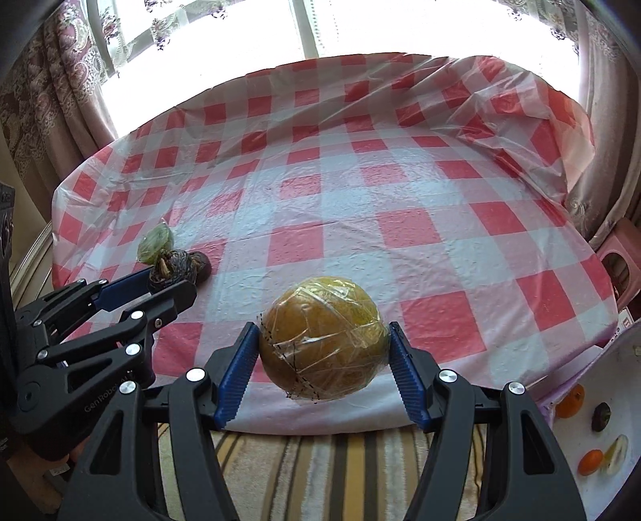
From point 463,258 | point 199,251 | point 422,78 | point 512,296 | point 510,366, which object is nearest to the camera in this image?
point 510,366

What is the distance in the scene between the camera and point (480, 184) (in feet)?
0.866

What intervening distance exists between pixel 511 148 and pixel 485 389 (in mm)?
366

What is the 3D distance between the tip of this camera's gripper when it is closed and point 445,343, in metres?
0.090

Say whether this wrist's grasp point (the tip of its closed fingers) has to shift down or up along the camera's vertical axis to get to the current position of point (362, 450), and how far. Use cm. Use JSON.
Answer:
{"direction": "down", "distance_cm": 7.8}

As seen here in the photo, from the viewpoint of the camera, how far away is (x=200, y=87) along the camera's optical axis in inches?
19.02

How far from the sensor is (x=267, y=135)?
0.462 meters

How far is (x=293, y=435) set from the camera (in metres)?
0.135

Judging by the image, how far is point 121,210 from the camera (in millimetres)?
411

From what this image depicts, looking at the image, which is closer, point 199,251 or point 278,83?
point 199,251

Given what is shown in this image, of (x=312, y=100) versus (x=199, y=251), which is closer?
(x=199, y=251)

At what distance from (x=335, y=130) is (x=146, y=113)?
63.2cm

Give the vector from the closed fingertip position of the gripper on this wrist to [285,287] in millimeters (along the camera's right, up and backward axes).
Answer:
(-33, 17, -82)

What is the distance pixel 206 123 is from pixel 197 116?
37 millimetres

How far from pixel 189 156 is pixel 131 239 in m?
0.239

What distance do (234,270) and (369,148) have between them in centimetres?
29.5

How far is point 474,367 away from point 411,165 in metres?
0.279

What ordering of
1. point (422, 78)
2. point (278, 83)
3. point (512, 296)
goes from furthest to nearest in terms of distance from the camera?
point (278, 83) > point (422, 78) > point (512, 296)

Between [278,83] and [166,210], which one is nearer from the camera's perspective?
[166,210]

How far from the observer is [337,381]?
92 millimetres

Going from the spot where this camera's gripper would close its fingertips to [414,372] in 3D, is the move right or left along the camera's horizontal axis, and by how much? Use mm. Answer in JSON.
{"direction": "right", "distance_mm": 32}

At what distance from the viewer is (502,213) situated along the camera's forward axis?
8.78 inches

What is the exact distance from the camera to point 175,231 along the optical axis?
0.319 m

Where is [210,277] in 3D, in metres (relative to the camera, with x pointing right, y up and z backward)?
(-0.117, -0.012, -0.239)

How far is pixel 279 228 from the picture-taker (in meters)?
0.268

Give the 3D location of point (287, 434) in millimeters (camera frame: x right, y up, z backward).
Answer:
(-23, -110, -133)

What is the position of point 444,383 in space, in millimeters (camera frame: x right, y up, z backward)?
(41, -39, -68)
